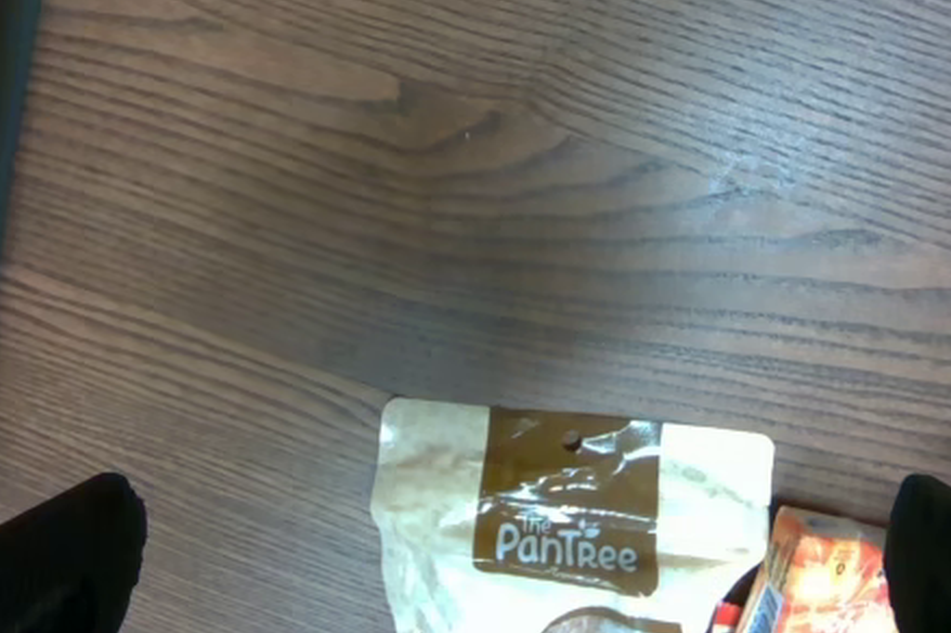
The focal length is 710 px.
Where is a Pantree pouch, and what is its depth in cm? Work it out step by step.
Position in the image: (575, 523)
Edge pixels: (376, 524), (760, 556)
Size in pixels = √((760 − 376)² + (556 − 524)²) = 385 px
Actual size ≈ 15.3 cm
Depth = focal length × actual size / size in pixels = 710 × 15.3 / 385 = 28.2 cm
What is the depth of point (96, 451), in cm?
31.1
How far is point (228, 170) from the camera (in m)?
0.28
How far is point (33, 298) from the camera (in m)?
0.30
